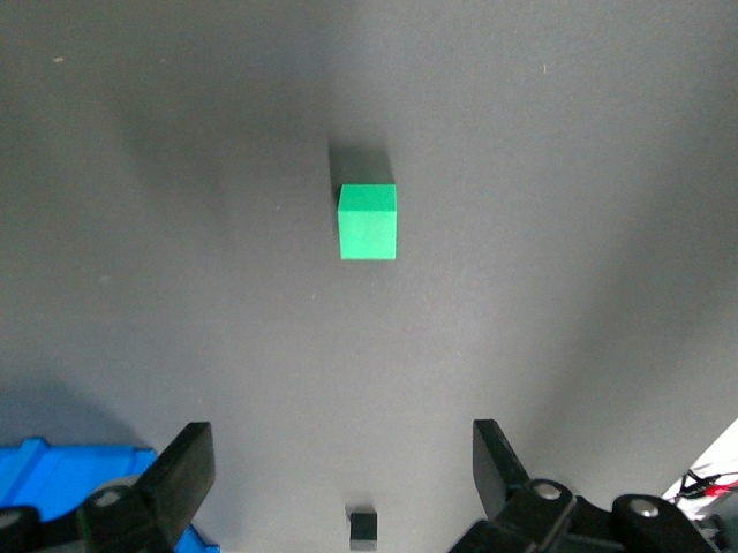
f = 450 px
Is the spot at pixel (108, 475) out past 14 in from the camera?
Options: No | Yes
Yes
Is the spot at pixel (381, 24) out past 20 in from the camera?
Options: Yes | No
No
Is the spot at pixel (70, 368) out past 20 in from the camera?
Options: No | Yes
No
